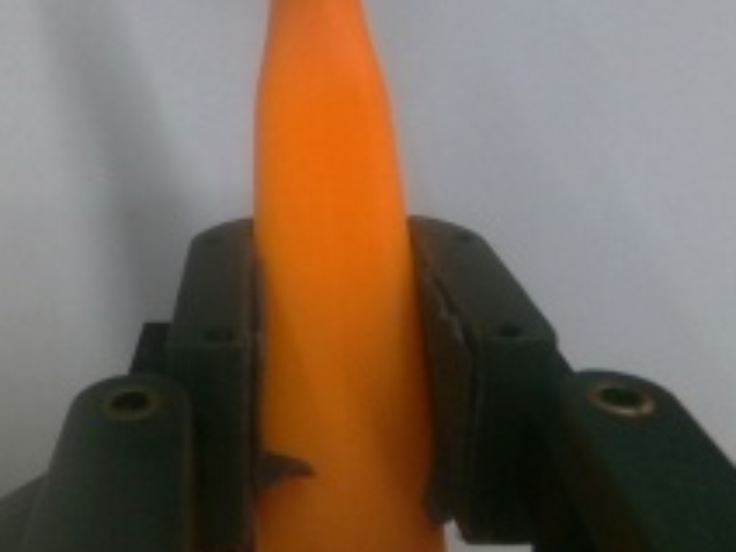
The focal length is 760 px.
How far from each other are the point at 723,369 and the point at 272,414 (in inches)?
6.06

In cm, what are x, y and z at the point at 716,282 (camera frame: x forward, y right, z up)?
(21.8, 9.3, -0.1)

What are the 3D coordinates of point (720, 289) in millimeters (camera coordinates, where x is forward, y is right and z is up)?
(218, 94, -3)

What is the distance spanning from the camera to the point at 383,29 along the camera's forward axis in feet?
0.757

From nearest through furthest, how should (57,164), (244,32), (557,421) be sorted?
(557,421)
(57,164)
(244,32)

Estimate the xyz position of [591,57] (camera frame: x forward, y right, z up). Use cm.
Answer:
(25.5, 7.2, 7.2)

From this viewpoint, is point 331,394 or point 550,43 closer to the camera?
point 331,394

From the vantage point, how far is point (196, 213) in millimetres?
176

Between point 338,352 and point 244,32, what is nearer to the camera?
point 338,352

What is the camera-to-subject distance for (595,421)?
0.069m

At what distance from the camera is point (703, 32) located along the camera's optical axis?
0.925ft

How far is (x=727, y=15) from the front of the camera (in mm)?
292

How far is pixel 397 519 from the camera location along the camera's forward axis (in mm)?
81

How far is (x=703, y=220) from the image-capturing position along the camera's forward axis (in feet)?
0.754

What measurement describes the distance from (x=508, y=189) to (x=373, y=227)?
0.127 meters

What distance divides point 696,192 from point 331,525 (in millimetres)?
191

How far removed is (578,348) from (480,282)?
0.111 m

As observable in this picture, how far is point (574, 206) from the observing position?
217mm

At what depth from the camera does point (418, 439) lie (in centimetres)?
8.6

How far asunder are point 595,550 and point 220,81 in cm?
16.3

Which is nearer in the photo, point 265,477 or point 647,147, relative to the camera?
point 265,477

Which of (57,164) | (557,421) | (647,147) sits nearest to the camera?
(557,421)

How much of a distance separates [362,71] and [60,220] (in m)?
0.098
